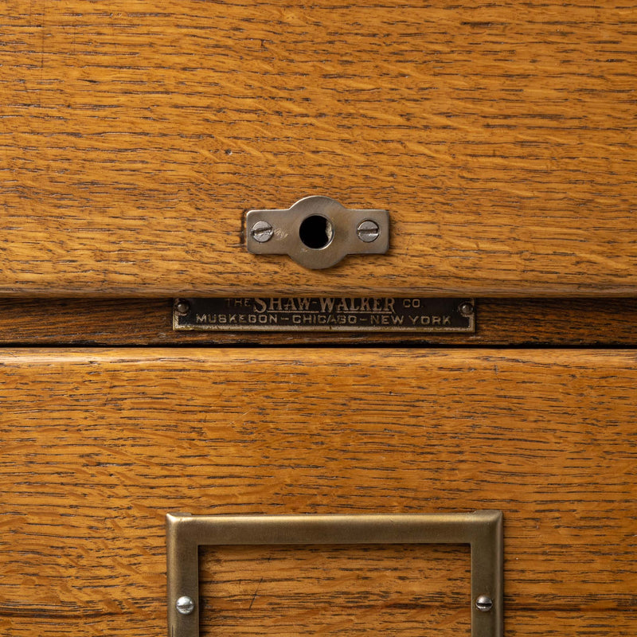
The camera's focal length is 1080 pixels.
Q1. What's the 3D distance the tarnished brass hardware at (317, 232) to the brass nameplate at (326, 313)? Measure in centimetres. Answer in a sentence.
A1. It's about 2.2cm.

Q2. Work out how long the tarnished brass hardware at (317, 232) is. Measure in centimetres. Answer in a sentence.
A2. I'd guess 3.7cm.

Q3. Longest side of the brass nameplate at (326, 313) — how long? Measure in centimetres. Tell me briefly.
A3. Roughly 8.0cm.

